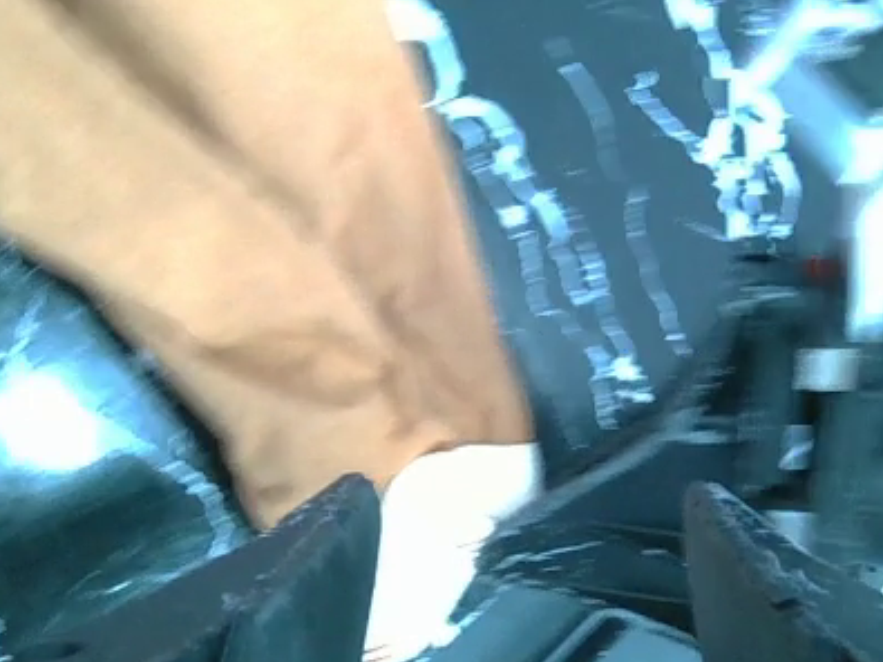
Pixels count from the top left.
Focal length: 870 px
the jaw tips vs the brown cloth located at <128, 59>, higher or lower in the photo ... lower
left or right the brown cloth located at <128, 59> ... left
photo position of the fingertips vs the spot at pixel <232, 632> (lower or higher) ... higher
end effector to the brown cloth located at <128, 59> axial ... 109 millimeters
